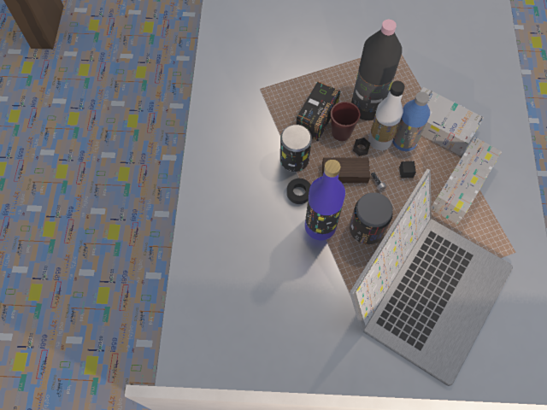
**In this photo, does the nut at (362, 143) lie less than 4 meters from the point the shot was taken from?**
Yes.

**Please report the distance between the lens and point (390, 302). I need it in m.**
1.31

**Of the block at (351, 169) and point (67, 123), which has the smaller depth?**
block at (351, 169)

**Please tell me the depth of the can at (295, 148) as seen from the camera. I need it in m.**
1.36

